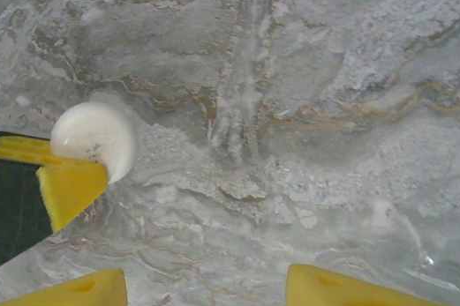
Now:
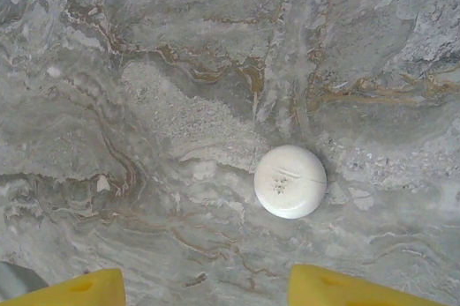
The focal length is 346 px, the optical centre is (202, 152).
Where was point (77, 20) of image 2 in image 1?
[44, 51]
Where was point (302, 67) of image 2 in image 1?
[250, 96]
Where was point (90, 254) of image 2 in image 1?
[61, 280]
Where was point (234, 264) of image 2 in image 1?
[196, 285]
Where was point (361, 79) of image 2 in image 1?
[301, 107]
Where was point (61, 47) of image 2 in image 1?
[29, 76]
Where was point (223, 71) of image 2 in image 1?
[180, 100]
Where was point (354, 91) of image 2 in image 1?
[296, 118]
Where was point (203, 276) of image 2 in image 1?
[168, 297]
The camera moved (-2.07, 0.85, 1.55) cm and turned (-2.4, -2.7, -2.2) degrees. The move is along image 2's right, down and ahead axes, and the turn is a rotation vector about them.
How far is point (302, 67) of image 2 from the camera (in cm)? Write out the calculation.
In image 1: (250, 96)
Lens distortion: small
Without the rotation = (250, 96) rotated by (2.4, 2.7, 2.2) degrees = (270, 83)
Parallax in x = 270 - 302 = -32 px
Pixels from centre = 270 - 202 = 68 px
Depth = (focal length × move right - pixels from centre × move ahead) / parallax = (346 × (-2.07) - 68 × 1.55) / (-32) = (-716.22 - 105.4) / (-32) = -821.62 / (-32) = 25.7 cm
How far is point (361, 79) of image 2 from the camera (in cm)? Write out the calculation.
In image 1: (301, 107)
Lens distortion: small
Without the rotation = (301, 107) rotated by (2.4, 2.7, 2.2) degrees = (322, 96)
Parallax in x = 322 - 361 = -39 px
Pixels from centre = 322 - 202 = 120 px
Depth = (focal length × move right - pixels from centre × move ahead) / parallax = (346 × (-2.07) - 120 × 1.55) / (-39) = (-716.22 - 186) / (-39) = -902.22 / (-39) = 23.1 cm
